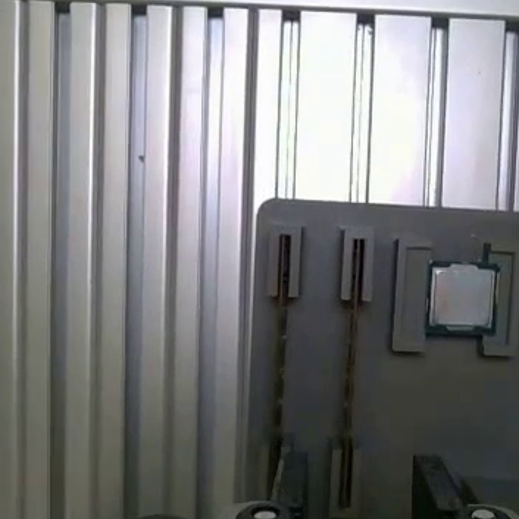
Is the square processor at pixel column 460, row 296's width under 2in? Yep.
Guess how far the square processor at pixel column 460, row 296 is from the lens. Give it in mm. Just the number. 294
